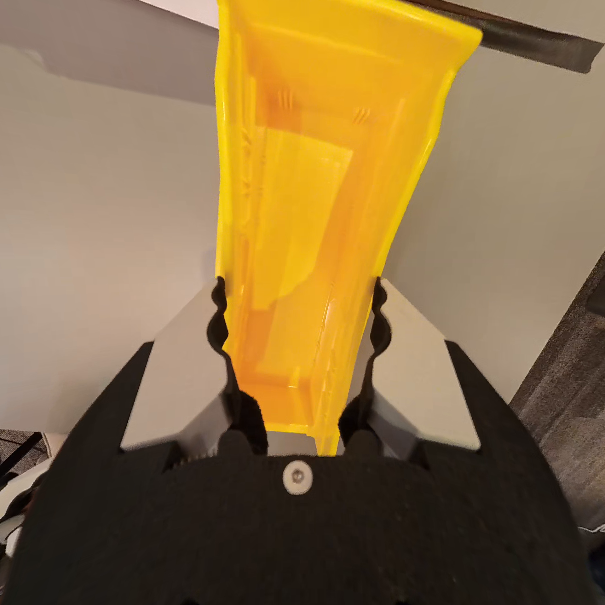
Taking depth into account, the spot at (x=103, y=2) and the spot at (x=532, y=392) are 180.9 cm apart.
With the spot at (x=205, y=142) set to zero depth, the spot at (x=532, y=392) sits at 98.6 cm.
A straight line from the spot at (x=61, y=338) to the spot at (x=138, y=31) would be 36.3 cm long.
Seen from the camera, of the spot at (x=20, y=142) and the spot at (x=103, y=2) the further one is the spot at (x=20, y=142).
The spot at (x=138, y=31) is at a depth of 23.0 cm.
The depth at the spot at (x=61, y=338) is 34.4 cm.
Seen from the camera, the spot at (x=255, y=1) lies at a depth of 11.7 cm.
